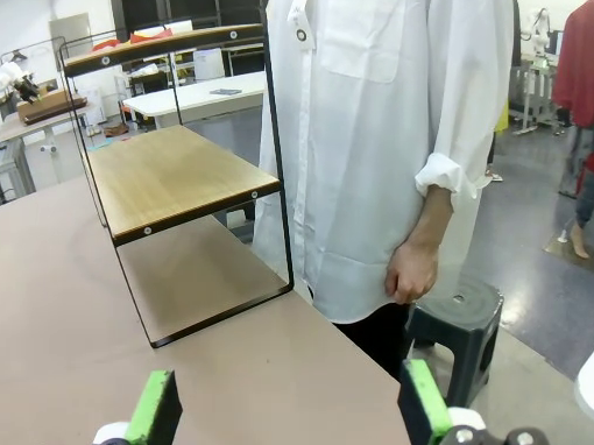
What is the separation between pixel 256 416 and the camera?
1.273ft

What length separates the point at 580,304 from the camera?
1585 mm

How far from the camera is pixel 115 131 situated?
5244mm

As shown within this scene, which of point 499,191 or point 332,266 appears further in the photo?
point 499,191

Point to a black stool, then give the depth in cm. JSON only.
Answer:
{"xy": [458, 316], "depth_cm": 110.1}

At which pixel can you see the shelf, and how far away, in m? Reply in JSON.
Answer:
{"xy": [172, 175], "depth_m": 0.544}

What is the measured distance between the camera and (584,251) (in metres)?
1.88

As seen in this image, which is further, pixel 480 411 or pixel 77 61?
pixel 480 411

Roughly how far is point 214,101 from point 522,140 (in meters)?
3.10

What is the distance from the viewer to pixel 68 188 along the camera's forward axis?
1007 mm

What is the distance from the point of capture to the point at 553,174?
286.6 centimetres

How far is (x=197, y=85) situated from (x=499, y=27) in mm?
2093

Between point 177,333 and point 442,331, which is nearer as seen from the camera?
point 177,333

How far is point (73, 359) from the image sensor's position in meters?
0.46

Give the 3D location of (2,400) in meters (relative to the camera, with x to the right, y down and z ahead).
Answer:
(-0.366, 0.216, 0.396)

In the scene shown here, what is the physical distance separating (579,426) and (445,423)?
1464 mm

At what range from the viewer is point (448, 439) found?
0.09m

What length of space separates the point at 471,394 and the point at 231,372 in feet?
3.34

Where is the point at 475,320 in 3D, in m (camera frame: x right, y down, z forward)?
(0.505, 0.267, 1.079)
